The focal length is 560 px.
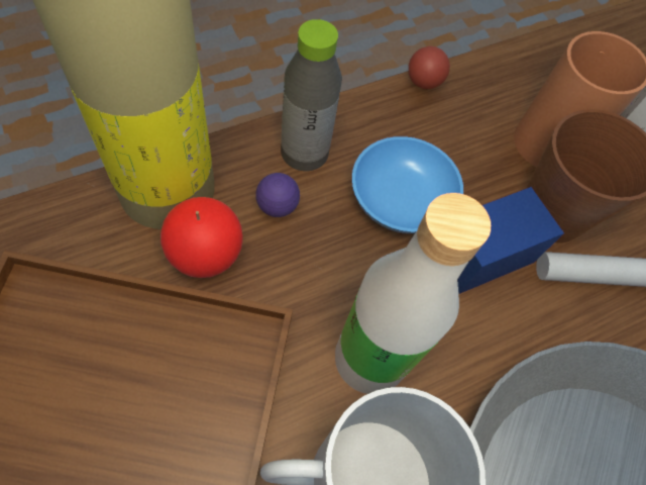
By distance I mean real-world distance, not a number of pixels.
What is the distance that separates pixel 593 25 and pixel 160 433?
647 millimetres

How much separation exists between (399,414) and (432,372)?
0.079 m

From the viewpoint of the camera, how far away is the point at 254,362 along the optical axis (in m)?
0.450

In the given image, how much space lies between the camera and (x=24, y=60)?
1626mm

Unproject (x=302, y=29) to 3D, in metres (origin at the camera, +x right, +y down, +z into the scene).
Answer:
(-0.016, -0.160, 0.422)

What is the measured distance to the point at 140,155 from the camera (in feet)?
1.308

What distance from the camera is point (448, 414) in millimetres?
341

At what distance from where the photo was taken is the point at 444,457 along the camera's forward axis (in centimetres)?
38.1

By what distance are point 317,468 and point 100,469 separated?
0.177 m

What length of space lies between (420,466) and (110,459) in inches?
9.05

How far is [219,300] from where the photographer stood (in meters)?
0.456

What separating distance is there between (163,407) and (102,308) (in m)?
0.098

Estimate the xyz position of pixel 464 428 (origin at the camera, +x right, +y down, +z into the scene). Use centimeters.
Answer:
(8.3, 11.0, 33.4)

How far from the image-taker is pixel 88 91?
346mm

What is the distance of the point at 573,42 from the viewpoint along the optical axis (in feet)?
1.614

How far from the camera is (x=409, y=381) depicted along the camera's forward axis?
458mm

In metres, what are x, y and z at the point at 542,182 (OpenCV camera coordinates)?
(0.186, -0.051, 0.483)
